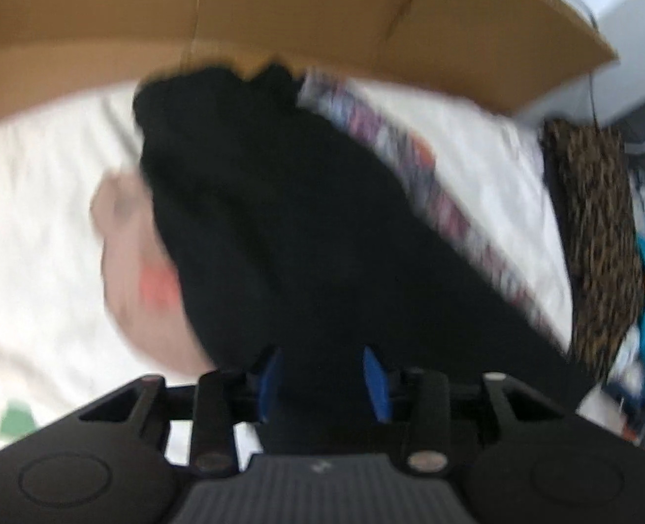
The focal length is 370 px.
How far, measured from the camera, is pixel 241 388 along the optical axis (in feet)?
0.314

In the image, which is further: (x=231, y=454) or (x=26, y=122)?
(x=26, y=122)

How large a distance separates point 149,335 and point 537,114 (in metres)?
0.523

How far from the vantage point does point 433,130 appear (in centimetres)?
35.8

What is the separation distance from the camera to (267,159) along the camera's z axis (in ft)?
0.904

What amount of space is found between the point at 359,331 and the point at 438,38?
1.013 ft

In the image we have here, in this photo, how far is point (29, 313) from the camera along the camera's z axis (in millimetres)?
224

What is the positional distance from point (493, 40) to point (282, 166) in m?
0.269

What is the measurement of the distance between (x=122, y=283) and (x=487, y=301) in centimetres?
32.8

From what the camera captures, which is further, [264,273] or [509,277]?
[509,277]

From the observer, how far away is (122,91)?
28.6 cm

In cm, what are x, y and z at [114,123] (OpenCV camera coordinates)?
(-19.6, -12.9, 28.1)

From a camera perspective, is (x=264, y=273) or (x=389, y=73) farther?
(x=389, y=73)

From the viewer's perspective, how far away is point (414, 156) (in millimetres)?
336

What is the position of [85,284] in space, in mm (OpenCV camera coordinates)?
(-195, 20, 251)

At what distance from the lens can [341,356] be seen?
259mm

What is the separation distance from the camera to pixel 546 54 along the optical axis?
0.971 feet

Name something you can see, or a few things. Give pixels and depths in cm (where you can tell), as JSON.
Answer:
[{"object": "black garment", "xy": [285, 226], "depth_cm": 27.0}, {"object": "cream bedsheet", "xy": [5, 226]}, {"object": "leopard-print cloth", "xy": [596, 241], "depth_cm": 32.6}]
